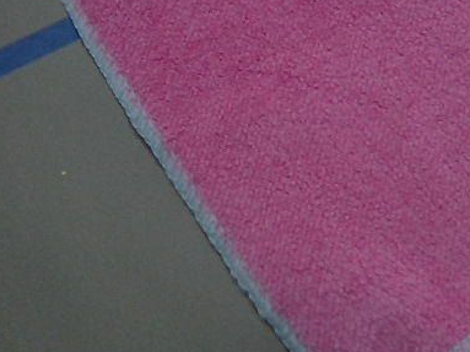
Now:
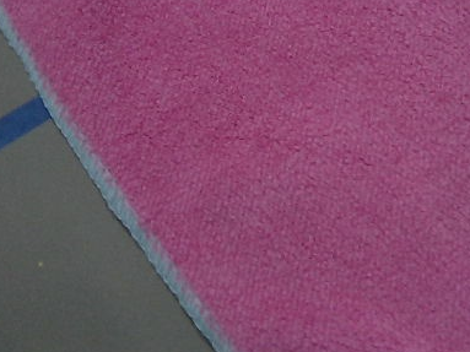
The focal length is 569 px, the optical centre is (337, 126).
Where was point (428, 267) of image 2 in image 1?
[432, 204]
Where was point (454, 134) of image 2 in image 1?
[464, 85]
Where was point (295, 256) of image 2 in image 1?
[308, 184]
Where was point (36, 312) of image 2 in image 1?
[58, 216]
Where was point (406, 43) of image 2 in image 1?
out of view
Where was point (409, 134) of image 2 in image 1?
[422, 82]
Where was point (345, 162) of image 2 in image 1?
[360, 102]
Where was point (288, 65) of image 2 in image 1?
[312, 9]
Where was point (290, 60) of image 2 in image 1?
[313, 4]
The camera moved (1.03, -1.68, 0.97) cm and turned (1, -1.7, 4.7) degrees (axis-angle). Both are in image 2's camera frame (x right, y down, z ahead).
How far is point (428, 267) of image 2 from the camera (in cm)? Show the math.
Match in image 1: (432, 204)
Lens distortion: small
With the camera's turn undone = (432, 204) rotated by (-1, 1.7, -4.7) degrees = (456, 206)
Parallax in y = 206 - 267 = -61 px
Pixels from centre = 206 - 126 = 80 px
Depth = (focal length * move down - pixels from centre * move ahead) / parallax = (569 * (-1.68) - 80 * 0.97) / (-61) = (-955.92 - 77.6) / (-61) = -1033.52 / (-61) = 16.9 cm
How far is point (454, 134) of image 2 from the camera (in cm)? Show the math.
Match in image 1: (464, 85)
Lens distortion: small
With the camera's turn undone = (464, 85) rotated by (-1, 1.7, -4.7) degrees = (478, 84)
Parallax in y = 84 - 134 = -50 px
Pixels from centre = 84 - 126 = -42 px
Depth = (focal length * move down - pixels from centre * move ahead) / parallax = (569 * (-1.68) - (-42) * 0.97) / (-50) = (-955.92 - (-40.74)) / (-50) = -915.18 / (-50) = 18.3 cm
